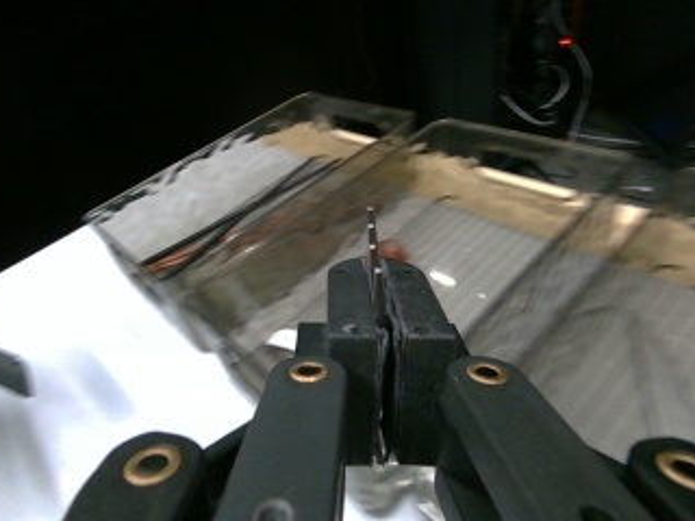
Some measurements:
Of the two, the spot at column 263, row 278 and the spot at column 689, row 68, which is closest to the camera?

the spot at column 263, row 278

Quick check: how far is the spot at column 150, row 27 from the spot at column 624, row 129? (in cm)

141.2cm

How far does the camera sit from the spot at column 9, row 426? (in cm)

33.2cm

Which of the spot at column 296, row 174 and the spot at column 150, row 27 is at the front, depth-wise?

the spot at column 296, row 174

